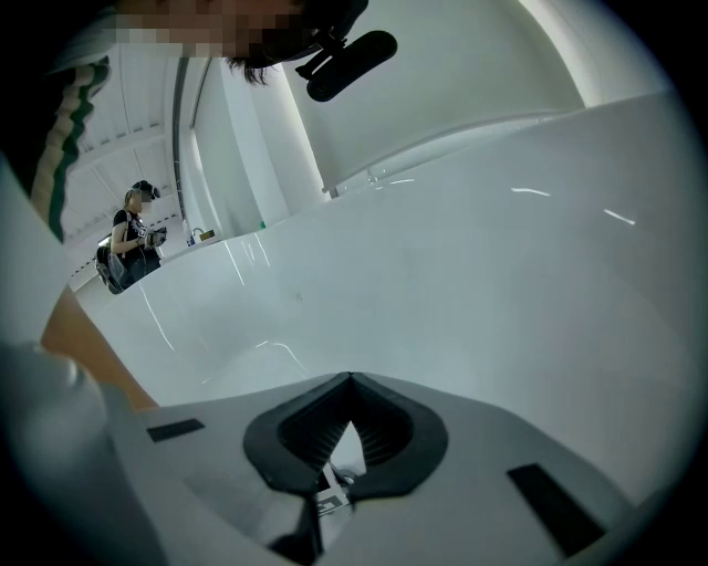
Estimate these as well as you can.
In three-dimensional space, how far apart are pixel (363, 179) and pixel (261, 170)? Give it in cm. 33.6 cm
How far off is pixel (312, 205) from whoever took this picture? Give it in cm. 51.0 cm
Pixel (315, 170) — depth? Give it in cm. 50.4 cm
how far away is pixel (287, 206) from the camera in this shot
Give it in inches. 18.0 in
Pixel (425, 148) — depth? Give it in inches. 12.7 in
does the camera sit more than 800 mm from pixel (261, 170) No
